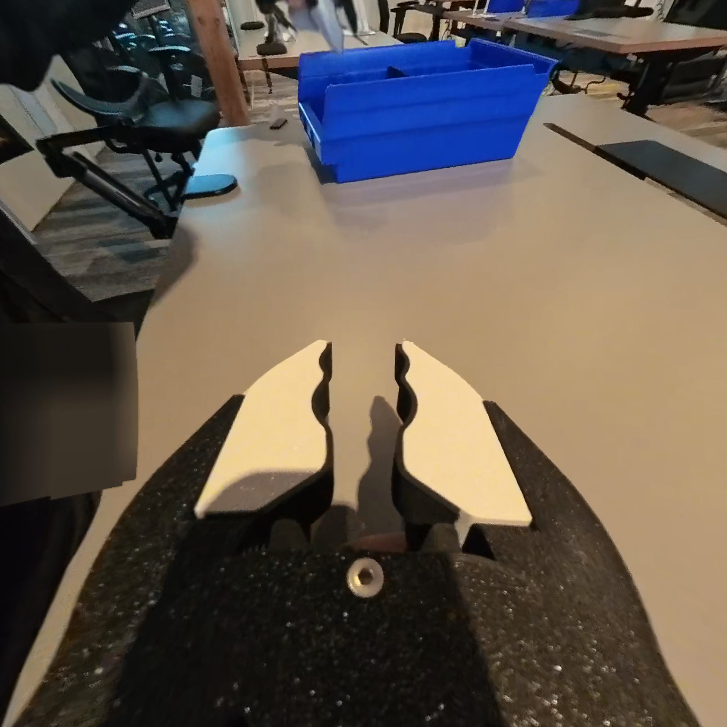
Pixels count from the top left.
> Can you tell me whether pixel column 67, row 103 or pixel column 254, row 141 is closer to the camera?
pixel column 254, row 141
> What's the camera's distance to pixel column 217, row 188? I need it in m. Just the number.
0.398
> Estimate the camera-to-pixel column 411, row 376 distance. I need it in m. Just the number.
0.101
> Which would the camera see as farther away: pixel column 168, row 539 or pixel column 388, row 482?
pixel column 388, row 482
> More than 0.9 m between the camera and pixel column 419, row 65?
No
